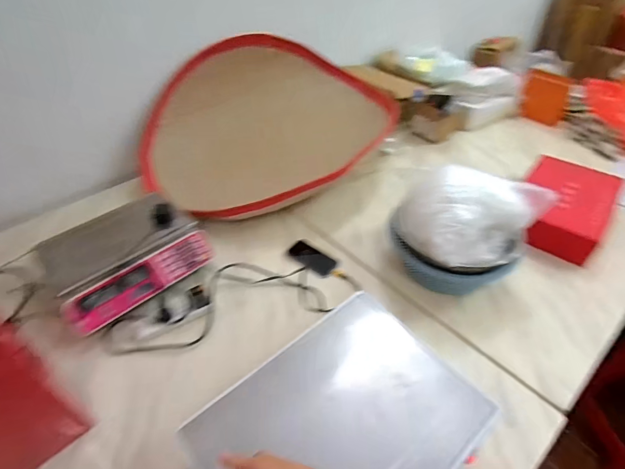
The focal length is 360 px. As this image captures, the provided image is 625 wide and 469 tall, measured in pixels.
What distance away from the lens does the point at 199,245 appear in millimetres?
963

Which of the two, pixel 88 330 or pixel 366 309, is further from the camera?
pixel 88 330

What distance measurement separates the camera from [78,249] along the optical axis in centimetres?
93.5

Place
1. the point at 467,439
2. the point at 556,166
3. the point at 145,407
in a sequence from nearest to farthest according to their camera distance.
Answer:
the point at 467,439, the point at 145,407, the point at 556,166

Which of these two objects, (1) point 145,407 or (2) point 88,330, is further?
(2) point 88,330

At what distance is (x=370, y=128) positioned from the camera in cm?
168.1

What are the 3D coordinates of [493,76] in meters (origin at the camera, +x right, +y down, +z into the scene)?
(0.745, -0.648, 1.491)

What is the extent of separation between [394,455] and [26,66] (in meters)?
1.696

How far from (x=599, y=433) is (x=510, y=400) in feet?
2.999

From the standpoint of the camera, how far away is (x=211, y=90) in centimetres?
136.7

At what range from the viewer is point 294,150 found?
163.3cm

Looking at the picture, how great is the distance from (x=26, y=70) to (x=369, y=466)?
1677 mm

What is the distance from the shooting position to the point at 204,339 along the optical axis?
0.822 m

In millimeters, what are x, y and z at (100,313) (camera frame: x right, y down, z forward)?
(-475, 178, 811)

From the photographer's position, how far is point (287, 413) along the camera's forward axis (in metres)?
0.590

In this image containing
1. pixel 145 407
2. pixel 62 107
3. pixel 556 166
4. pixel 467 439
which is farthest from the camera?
pixel 62 107

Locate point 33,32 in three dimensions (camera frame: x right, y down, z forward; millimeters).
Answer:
(-1046, -757, 1355)

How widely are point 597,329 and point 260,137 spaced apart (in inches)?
51.13

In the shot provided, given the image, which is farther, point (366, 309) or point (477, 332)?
point (477, 332)

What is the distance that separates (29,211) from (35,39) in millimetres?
701

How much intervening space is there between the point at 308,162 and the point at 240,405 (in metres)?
1.241

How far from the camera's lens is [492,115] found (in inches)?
59.46

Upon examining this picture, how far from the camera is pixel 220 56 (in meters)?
1.354
